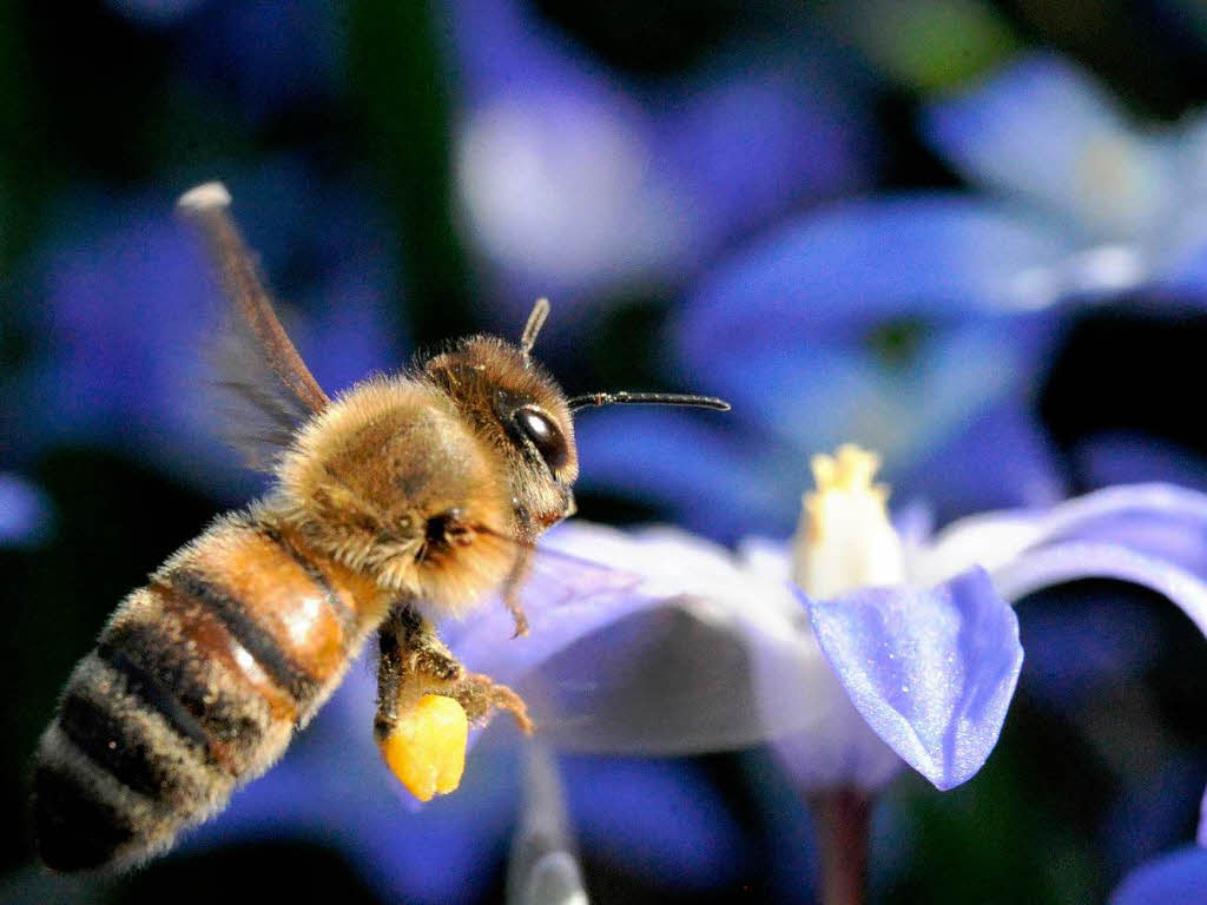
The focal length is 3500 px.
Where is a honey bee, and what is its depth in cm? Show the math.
Location: (309, 573)
Endpoints: (44, 858), (546, 303)
Size in the image = √((546 - 44)² + (858 - 303)²) = 748 px
Actual size ≈ 1.4 cm
Depth = focal length × actual size / size in the image = 3500 × 1.4 / 748 = 6.6 cm
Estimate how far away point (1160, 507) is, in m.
0.071
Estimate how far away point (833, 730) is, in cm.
7.0
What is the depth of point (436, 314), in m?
0.090
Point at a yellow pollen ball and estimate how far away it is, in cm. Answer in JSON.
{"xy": [429, 747], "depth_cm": 6.7}
